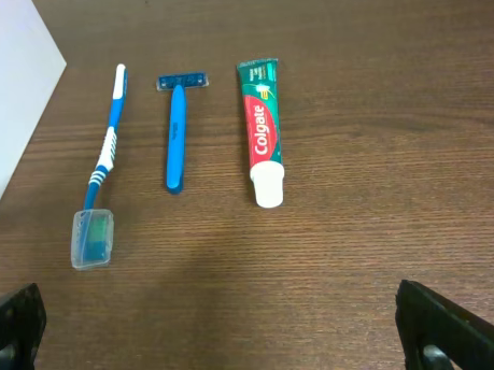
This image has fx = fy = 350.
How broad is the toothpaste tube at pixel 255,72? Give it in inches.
0.8 in
